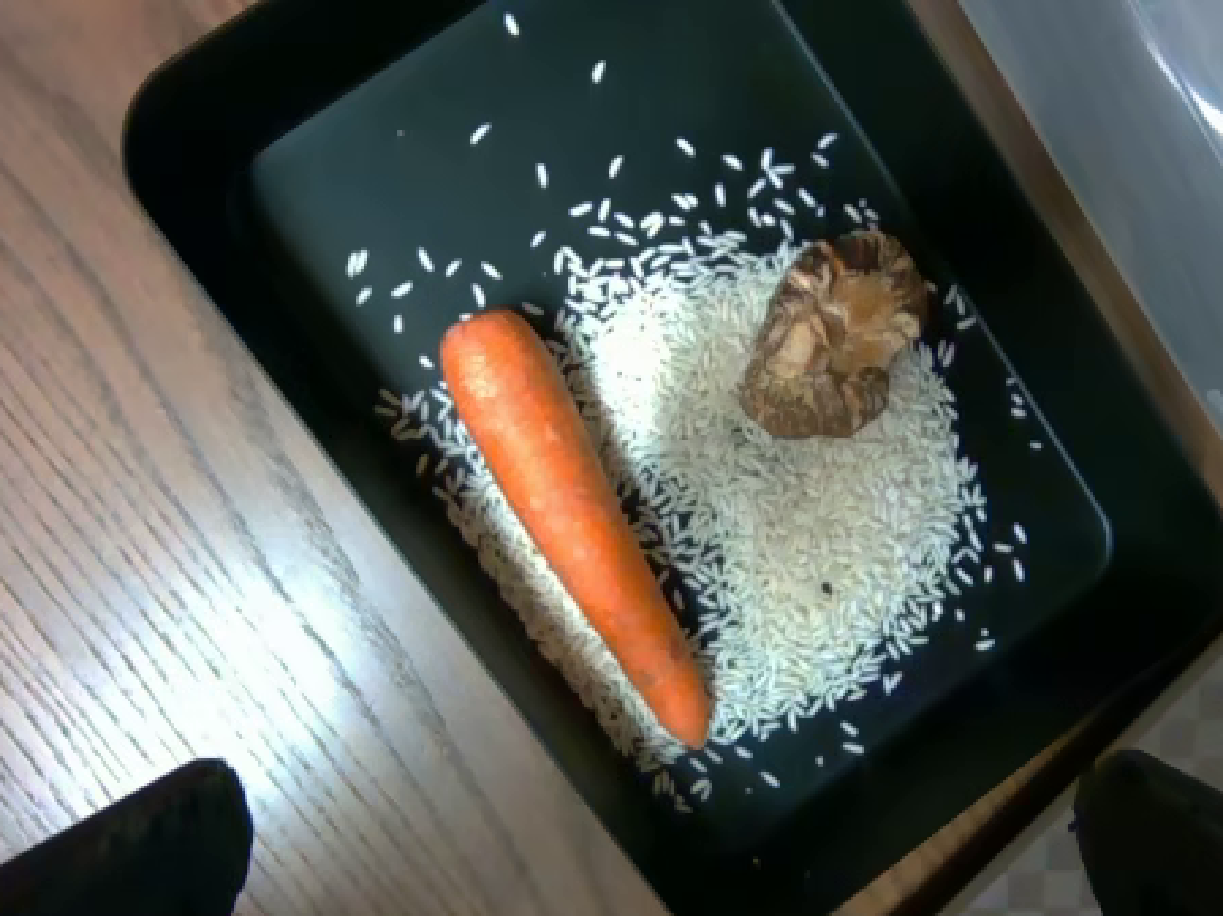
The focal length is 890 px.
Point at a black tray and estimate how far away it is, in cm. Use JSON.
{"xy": [300, 159], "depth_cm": 24.6}
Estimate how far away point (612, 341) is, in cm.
25.7
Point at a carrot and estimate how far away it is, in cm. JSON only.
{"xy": [501, 371], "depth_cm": 22.6}
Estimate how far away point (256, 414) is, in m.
0.25
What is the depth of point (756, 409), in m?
0.25
